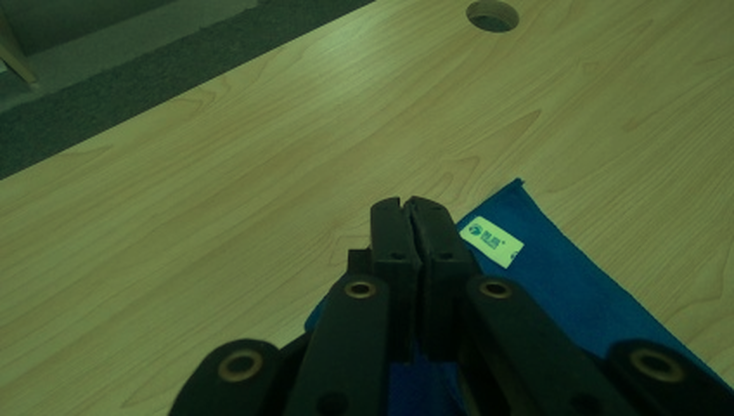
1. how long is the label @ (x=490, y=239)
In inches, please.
1.3 in.
